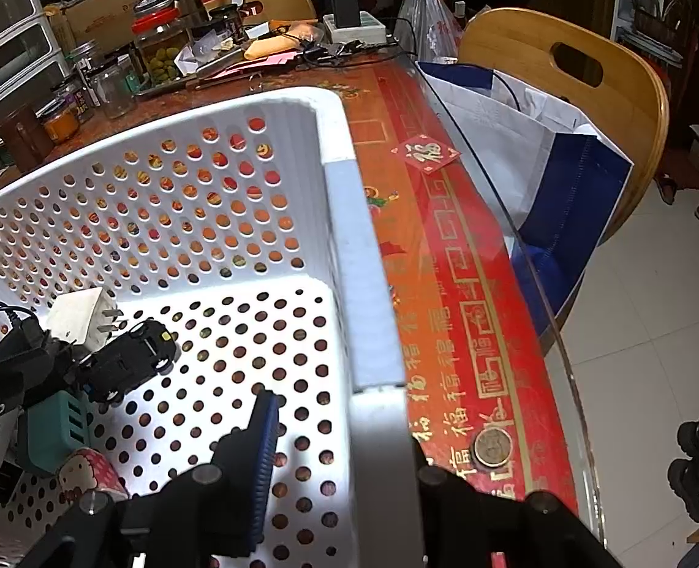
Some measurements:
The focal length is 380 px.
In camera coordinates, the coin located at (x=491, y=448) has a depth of seventeen centimetres.
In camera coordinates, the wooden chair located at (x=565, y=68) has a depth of forty-seven centimetres.
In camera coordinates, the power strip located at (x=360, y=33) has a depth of fifty-six centimetres.
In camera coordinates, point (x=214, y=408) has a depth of nineteen centimetres.
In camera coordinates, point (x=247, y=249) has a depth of twenty-two centimetres.
